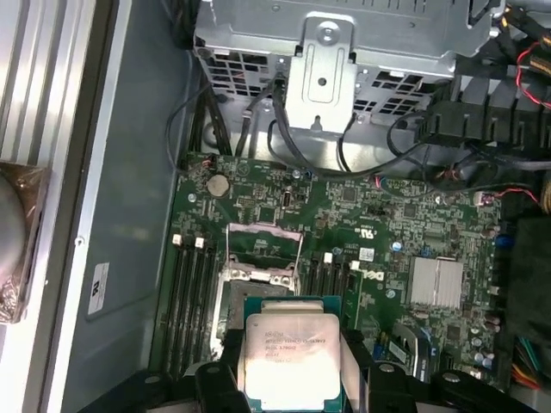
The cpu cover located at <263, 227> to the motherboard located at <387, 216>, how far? 0.116m
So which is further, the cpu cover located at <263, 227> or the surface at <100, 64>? The cpu cover located at <263, 227>
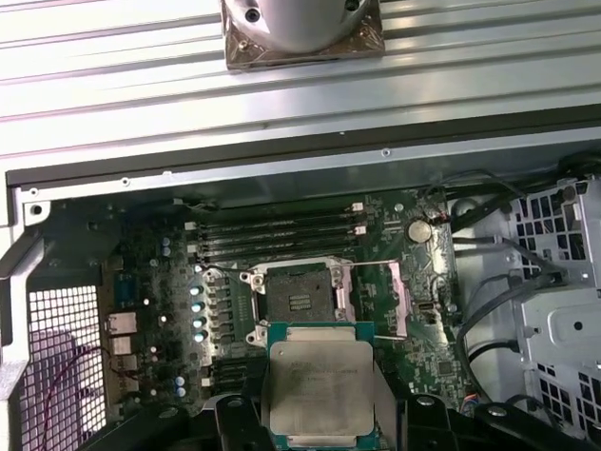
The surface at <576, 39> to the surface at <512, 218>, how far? 0.192m
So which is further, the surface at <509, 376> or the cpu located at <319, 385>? The surface at <509, 376>
